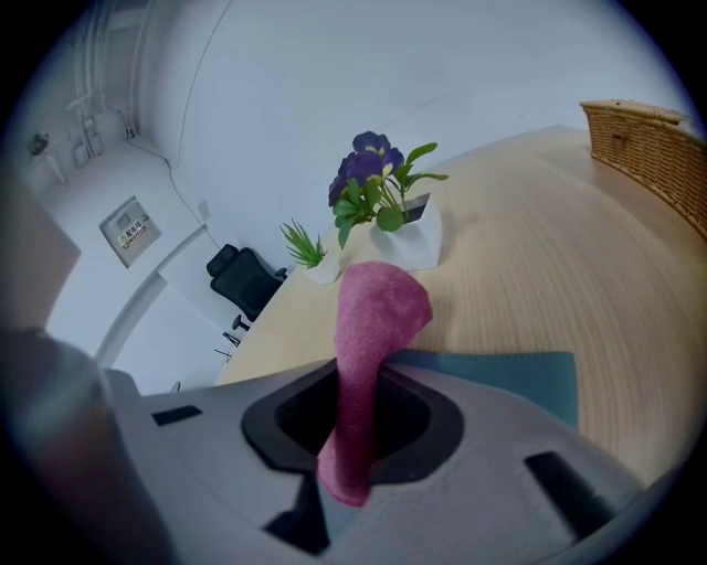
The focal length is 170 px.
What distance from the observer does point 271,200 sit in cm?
100.9

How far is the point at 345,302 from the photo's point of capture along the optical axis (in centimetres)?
10.6

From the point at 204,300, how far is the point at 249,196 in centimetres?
116.8

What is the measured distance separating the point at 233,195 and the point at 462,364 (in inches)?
64.12

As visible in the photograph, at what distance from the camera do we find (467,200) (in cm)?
23.9

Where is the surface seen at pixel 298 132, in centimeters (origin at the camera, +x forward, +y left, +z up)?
(63.4, 27.2, 70.2)

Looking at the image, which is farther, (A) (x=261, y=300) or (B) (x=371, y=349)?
(A) (x=261, y=300)

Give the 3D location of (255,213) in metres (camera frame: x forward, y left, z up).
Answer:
(1.157, 0.785, 0.507)

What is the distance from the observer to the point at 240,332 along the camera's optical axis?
59.88 inches

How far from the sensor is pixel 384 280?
11.0 centimetres

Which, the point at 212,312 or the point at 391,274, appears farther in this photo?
the point at 212,312

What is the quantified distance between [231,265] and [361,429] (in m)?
1.823

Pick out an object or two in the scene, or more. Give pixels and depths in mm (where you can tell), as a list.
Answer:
- cloth (369,331): 94 mm
- teal cover (518,374)

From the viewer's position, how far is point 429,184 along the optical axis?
0.404 meters

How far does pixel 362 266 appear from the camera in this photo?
11.8 centimetres

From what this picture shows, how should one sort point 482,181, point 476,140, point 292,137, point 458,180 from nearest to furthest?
point 482,181, point 458,180, point 476,140, point 292,137

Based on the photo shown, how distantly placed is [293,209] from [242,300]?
1032 mm

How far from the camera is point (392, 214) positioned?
135 mm
